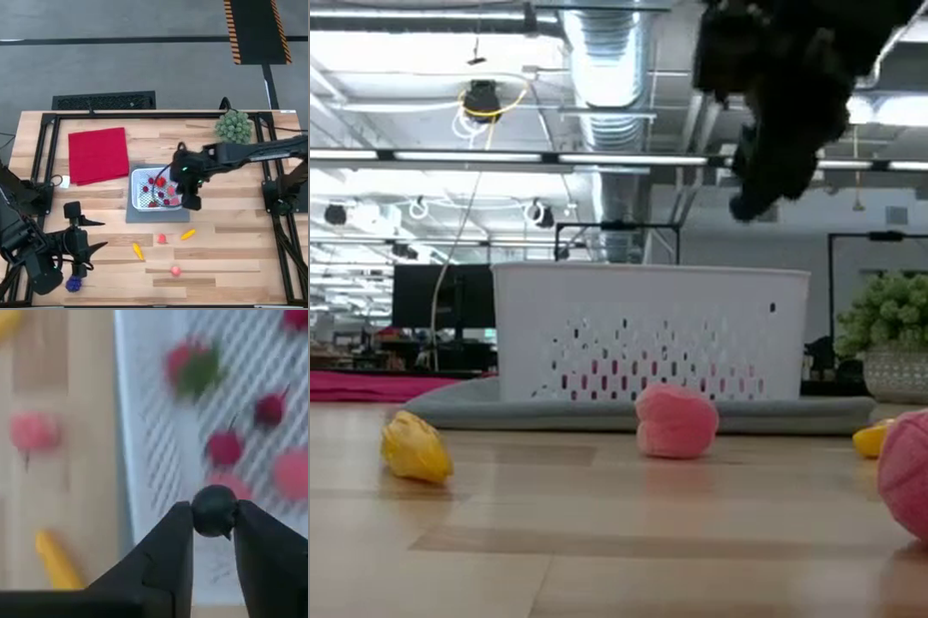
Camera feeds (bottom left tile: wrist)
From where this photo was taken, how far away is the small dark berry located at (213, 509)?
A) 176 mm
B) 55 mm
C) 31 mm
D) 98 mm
D) 98 mm
